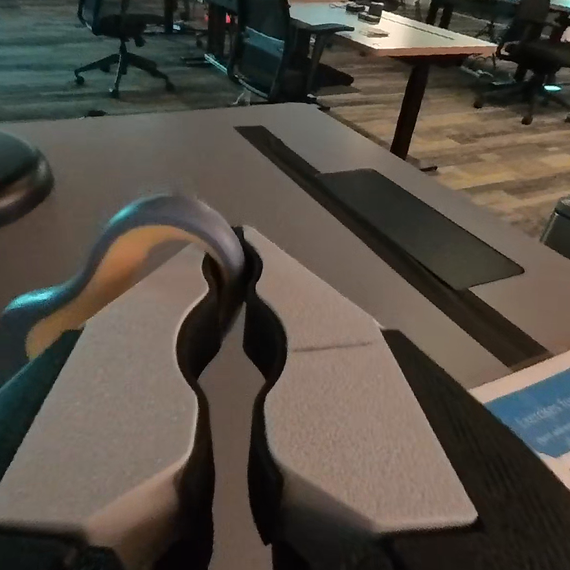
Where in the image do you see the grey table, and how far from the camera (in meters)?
(151, 155), 0.655 meters

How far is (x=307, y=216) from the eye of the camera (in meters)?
0.575

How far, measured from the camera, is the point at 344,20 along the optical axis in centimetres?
277.0

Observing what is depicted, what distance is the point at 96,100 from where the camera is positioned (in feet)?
10.744

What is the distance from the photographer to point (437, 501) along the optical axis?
69 millimetres

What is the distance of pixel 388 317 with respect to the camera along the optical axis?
17.58 inches

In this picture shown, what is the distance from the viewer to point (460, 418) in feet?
0.268

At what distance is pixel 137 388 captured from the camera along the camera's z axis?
8.2cm
